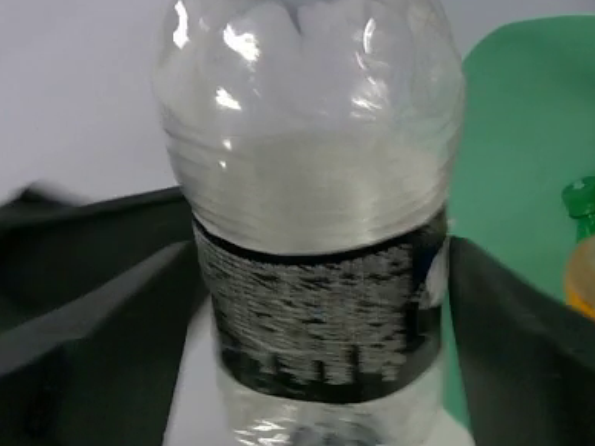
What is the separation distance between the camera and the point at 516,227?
42.5 cm

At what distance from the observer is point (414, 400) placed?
5.57 inches

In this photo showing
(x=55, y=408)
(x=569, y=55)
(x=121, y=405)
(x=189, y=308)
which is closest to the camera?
(x=55, y=408)

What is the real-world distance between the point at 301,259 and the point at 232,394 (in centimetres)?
4.1

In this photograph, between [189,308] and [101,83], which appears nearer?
[189,308]

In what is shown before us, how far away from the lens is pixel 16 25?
0.44m

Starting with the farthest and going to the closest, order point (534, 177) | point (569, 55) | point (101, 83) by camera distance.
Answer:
1. point (101, 83)
2. point (534, 177)
3. point (569, 55)

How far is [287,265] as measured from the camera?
12.8 centimetres

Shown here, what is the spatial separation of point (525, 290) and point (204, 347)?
1.752ft

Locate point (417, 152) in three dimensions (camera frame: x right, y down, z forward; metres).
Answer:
(0.025, -0.015, 0.124)

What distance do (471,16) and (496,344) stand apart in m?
0.50

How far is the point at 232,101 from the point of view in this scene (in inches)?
4.85

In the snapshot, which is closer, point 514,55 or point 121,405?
point 121,405

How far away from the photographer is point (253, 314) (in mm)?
135

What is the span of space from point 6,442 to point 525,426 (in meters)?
0.07

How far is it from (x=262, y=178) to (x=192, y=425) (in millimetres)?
573

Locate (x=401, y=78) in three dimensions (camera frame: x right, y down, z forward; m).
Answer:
(0.021, -0.030, 0.123)

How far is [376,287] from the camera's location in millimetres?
129

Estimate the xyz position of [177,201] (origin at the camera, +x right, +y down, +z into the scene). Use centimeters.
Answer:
(-3.6, -0.7, 18.6)

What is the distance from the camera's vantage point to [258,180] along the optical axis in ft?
0.40

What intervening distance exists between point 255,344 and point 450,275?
4.8cm

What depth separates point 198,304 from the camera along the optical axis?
16.1 centimetres

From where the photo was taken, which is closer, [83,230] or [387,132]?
[387,132]
